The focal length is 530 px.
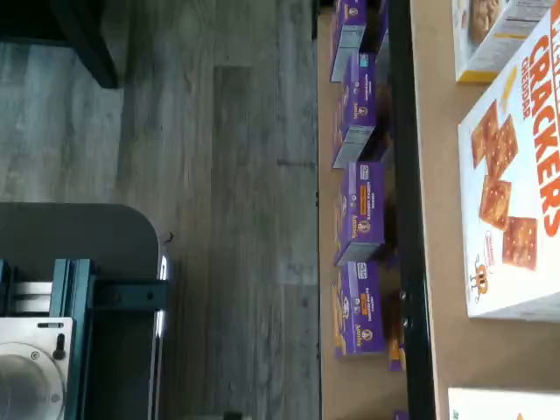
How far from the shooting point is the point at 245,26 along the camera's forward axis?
115.4cm

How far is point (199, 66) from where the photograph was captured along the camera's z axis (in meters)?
1.126

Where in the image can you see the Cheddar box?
(516, 193)

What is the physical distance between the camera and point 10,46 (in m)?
1.132

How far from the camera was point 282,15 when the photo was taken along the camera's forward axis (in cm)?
116.2

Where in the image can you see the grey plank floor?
[228, 175]

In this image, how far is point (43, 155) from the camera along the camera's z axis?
1.071 metres

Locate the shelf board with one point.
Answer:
[437, 175]

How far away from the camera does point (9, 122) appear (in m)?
1.090
